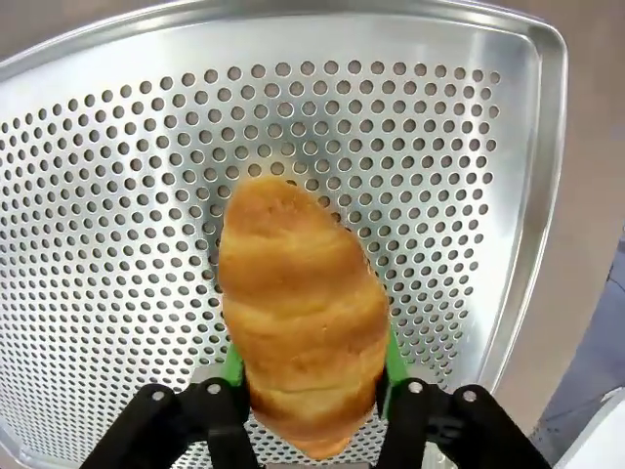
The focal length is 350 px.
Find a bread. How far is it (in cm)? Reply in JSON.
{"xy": [307, 305], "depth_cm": 9.9}
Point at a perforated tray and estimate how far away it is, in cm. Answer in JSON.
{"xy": [415, 112], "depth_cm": 12.0}
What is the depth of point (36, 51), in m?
0.087
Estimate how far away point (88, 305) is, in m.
0.146
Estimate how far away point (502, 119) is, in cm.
12.3
